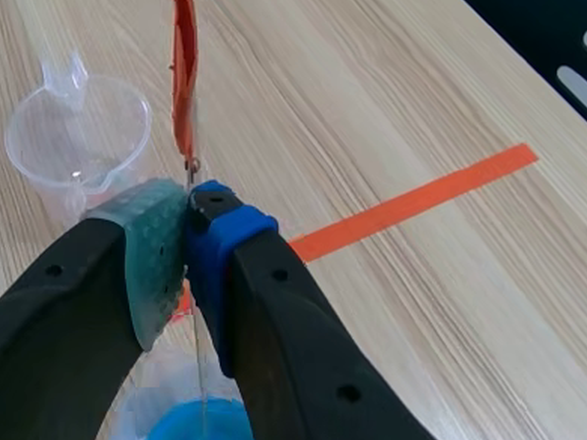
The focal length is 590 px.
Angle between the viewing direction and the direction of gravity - 30°
